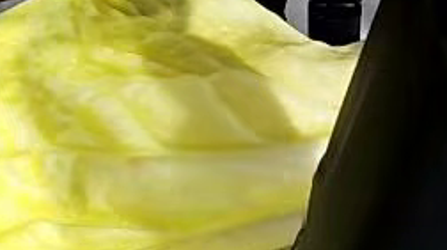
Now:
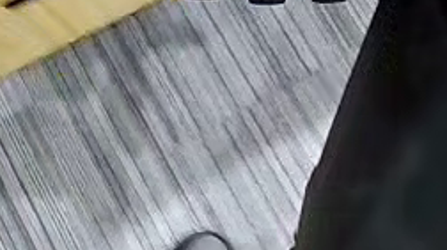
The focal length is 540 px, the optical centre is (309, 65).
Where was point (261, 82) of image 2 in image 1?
hidden
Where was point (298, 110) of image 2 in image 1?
hidden
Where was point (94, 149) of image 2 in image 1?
out of view
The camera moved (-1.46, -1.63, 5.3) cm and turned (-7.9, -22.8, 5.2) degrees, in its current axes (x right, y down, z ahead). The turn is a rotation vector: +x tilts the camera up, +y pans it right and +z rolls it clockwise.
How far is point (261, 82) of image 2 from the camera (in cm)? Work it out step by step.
Same point in image 1: hidden, so can't triangulate
Estimated depth ≈ 64.2 cm
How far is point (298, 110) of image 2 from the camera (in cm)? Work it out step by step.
Same point in image 1: hidden, so can't triangulate
Estimated depth ≈ 63.7 cm
